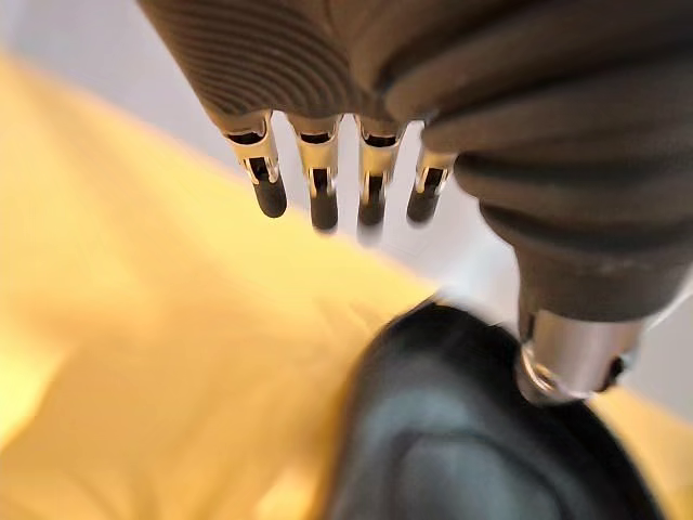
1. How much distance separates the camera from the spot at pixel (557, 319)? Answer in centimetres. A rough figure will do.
6 cm
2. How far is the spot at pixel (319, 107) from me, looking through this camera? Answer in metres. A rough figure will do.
0.08 m
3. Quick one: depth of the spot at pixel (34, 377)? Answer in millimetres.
127 mm
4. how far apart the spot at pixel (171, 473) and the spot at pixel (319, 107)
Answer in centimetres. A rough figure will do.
14 cm
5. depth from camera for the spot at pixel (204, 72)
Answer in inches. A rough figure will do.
3 in
